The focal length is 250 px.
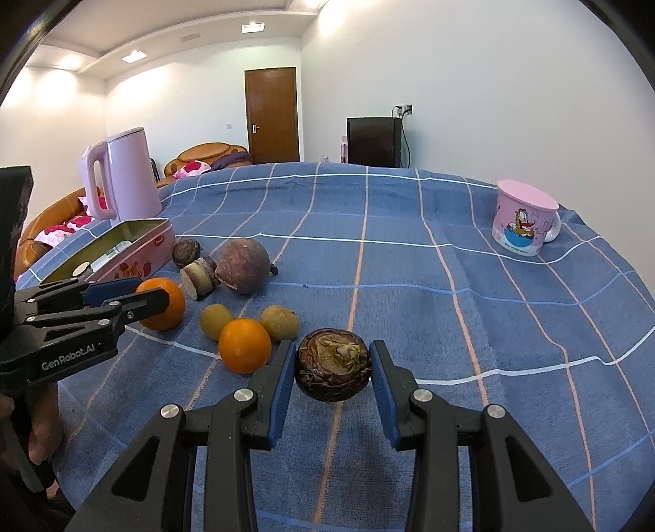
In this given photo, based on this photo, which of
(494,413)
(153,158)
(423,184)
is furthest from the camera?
(153,158)

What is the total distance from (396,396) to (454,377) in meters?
0.089

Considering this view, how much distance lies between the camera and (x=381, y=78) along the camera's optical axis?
147.7 centimetres

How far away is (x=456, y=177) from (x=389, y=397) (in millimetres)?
427

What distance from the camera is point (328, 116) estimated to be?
8.652 ft

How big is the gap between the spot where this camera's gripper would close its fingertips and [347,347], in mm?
20

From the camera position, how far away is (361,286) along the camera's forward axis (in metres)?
0.221

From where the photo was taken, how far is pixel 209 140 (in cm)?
333.7

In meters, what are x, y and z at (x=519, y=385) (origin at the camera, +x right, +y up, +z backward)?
(0.126, -0.069, -0.122)

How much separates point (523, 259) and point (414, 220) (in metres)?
0.174

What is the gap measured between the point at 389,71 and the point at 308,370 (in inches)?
82.38

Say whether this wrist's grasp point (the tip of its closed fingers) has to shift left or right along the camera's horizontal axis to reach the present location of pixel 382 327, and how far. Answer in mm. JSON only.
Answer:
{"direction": "right", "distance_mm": 37}

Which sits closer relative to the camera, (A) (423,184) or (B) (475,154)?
(A) (423,184)

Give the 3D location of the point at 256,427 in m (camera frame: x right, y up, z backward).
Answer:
(-0.022, -0.043, -0.063)

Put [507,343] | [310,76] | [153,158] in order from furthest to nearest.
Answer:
[153,158] → [310,76] → [507,343]

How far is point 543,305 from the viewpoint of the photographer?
0.624 feet

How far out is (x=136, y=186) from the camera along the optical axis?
0.384 meters

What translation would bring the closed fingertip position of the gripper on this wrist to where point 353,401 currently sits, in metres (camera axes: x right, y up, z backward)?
(0.012, -0.032, -0.003)

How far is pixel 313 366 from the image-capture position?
106 mm

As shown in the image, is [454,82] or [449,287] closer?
[449,287]

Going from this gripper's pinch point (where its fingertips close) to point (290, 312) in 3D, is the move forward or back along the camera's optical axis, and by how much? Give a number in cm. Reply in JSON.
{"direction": "forward", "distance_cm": 4.2}

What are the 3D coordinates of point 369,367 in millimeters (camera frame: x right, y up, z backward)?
(18, -39, -110)

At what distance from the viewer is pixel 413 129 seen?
1.390 meters

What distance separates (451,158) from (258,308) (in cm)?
141.4

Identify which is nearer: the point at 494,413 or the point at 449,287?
the point at 494,413

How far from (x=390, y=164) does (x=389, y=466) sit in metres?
1.714

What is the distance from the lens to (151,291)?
13.8 centimetres
